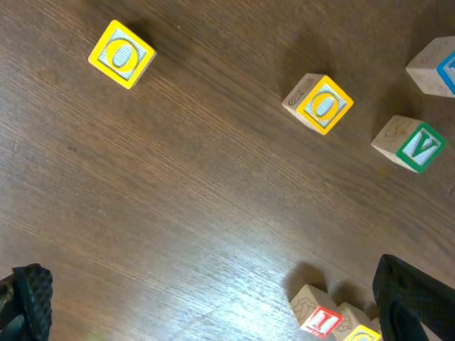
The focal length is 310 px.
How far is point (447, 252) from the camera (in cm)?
30.3
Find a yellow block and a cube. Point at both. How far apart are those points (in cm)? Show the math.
Yellow block: pixel (326, 104), depth ≈ 21.3 cm
Cube: pixel (445, 69), depth ≈ 21.1 cm
Gap in the image plane ≈ 8.6 cm
Depth gap = 21.3 − 21.1 = 0.2 cm
Distance = √(gap in the image plane² + depth gap²) = √(8.6² + 0.2²) = 8.6 cm
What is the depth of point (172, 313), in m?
0.298
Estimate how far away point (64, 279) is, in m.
0.276
